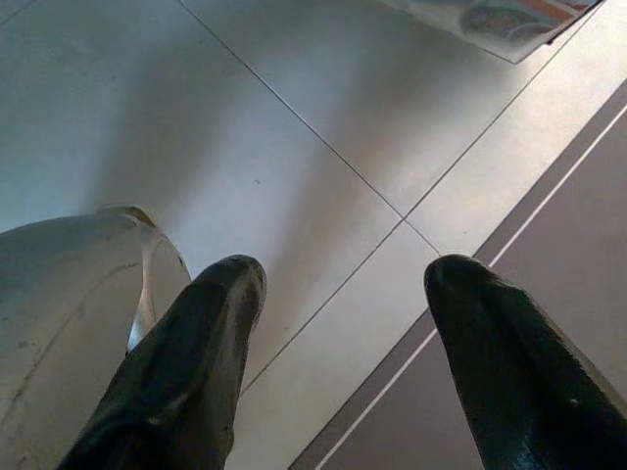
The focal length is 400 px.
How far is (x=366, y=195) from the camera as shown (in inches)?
22.83

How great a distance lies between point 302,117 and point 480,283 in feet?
1.705

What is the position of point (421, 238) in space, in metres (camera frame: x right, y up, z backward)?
(0.158, -0.013, -0.579)

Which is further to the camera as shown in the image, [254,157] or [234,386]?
[254,157]

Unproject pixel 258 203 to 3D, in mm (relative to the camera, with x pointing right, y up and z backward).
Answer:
(-79, 38, -563)

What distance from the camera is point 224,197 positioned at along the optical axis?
0.557 m

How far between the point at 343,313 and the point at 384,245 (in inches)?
4.51

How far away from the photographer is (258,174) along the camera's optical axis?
56.7 cm

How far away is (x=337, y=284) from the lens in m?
0.565

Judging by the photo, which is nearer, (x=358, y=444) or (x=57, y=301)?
(x=57, y=301)

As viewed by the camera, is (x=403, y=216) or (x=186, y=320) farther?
(x=403, y=216)

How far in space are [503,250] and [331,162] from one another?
28.7 centimetres

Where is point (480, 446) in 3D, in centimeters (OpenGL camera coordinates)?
(3.3, -4.2, -7.7)

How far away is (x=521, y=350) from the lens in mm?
62

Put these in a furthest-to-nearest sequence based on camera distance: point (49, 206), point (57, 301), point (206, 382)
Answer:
point (49, 206) > point (57, 301) > point (206, 382)

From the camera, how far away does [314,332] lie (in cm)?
55.2

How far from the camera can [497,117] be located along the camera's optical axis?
61.2 cm

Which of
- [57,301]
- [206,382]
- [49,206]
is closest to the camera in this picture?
[206,382]

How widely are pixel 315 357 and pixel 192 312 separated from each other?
1.662 ft

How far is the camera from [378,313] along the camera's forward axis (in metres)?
0.563

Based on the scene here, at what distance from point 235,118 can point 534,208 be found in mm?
467

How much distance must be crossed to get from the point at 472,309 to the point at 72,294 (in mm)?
126

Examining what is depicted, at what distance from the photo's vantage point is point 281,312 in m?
0.553
